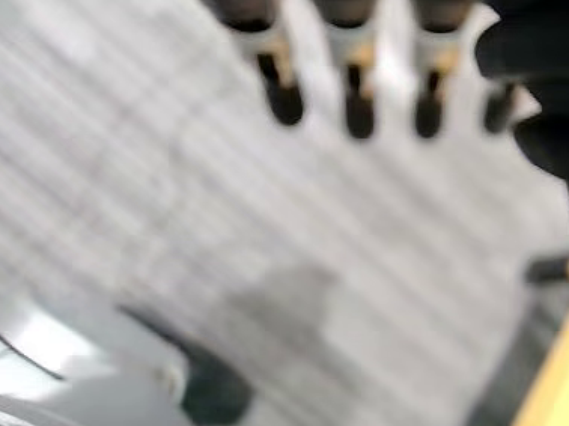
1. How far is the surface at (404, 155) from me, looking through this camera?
66.1 cm
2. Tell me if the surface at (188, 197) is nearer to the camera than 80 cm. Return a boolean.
true
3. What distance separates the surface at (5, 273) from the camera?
53.3 cm
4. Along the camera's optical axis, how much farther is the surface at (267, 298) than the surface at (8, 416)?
46.7 cm
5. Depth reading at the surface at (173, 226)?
57.2 cm
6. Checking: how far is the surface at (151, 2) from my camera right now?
61.9 cm
